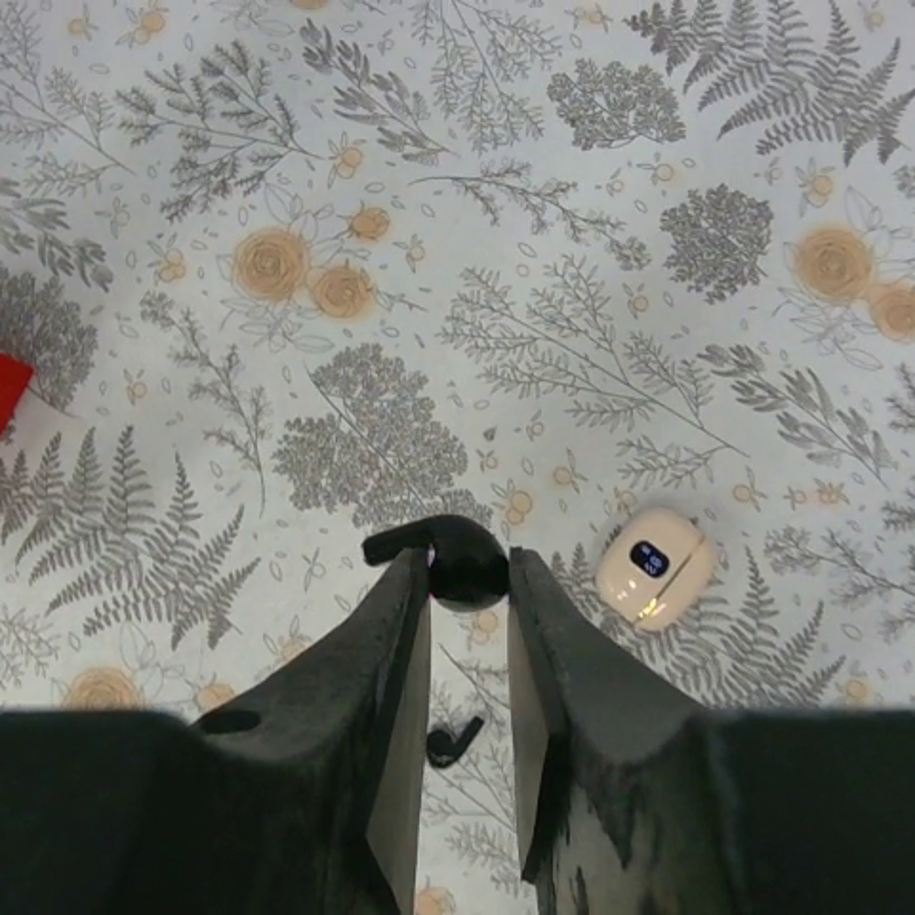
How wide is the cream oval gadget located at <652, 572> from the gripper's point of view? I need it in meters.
0.046
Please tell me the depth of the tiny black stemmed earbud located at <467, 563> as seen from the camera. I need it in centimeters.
14.4
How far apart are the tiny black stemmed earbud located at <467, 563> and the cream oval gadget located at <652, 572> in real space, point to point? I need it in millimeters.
251
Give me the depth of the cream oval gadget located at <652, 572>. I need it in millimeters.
378
